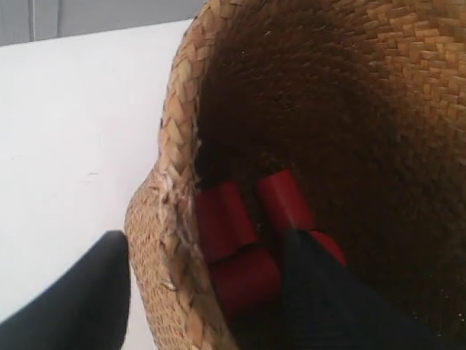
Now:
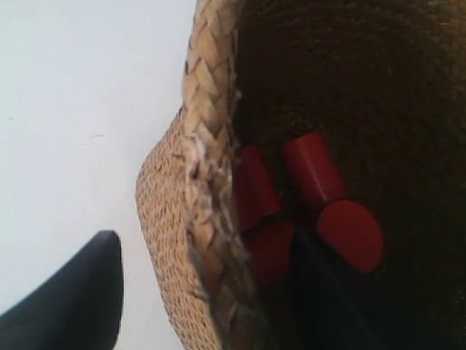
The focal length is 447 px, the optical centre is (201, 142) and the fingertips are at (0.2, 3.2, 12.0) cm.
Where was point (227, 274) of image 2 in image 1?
[188, 271]
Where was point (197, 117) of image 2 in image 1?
[167, 159]
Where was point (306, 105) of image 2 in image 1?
[277, 146]
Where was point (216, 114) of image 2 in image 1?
[181, 157]
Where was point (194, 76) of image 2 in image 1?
[166, 130]
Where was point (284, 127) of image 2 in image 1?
[259, 166]
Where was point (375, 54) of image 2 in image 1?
[331, 103]
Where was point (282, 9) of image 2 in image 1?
[247, 69]
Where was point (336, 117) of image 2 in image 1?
[303, 156]
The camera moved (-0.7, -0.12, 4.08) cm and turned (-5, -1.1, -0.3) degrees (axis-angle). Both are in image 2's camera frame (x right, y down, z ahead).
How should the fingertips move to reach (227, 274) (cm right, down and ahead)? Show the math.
Same point in image 1: (188, 271)
Lens distortion: small
With the camera's turn undone = (188, 271) rotated by (5, 1.1, 0.3) degrees = (196, 230)
Disparity in y = 230 - 274 = -44 px
Pixels from centre = 230 - 142 = 88 px
Depth = (focal length × move down - pixels from centre × move ahead) / disparity = (447 × (-0.12) - 88 × 4.08) / (-44) = (-53.64 - 359.04) / (-44) = -412.68 / (-44) = 9.4 cm
Right of the camera = (x - centre x) × depth / focal length = (227 - 201) × 9.4 / 447 = 0.5 cm
Down from the camera = (y - centre y) × depth / focal length = (274 - 142) × 9.4 / 447 = 2.8 cm
From the fingertips = (right, down, depth) - fingertips = (0.5, 2.8, 9.4) - (0.2, 3.2, 12.0) = (0.3, -0.4, -2.6) cm
Would the fingertips close on that exact spot? maybe
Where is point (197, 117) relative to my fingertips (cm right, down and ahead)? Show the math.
Same point in image 1: (167, 159)
Lens distortion: small
With the camera's turn undone = (167, 159) rotated by (5, 1.1, 0.3) degrees = (176, 120)
Disparity in x = 176 - 197 = -21 px
Pixels from centre = 176 - 201 = -25 px
Depth = (focal length × move right - pixels from centre × move ahead) / disparity = (447 × (-0.7) - (-25) × 4.08) / (-21) = (-312.9 - (-102)) / (-21) = -210.9 / (-21) = 10.0 cm
Right of the camera = (x - centre x) × depth / focal length = (197 - 201) × 10.0 / 447 = -0.1 cm
Down from the camera = (y - centre y) × depth / focal length = (117 - 142) × 10.0 / 447 = -0.6 cm
From the fingertips = (right, down, depth) - fingertips = (-0.1, -0.6, 10.0) - (0.2, 3.2, 12.0) = (-0.3, -3.8, -2.0) cm
Would the fingertips close on that exact spot? no
